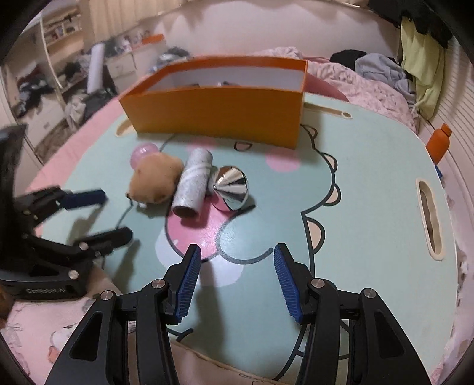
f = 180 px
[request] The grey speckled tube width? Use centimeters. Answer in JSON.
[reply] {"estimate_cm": 2.3}
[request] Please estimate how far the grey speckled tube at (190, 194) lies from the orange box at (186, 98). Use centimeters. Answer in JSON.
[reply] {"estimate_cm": 10.3}
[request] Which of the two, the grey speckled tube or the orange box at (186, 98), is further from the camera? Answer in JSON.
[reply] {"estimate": "orange box"}
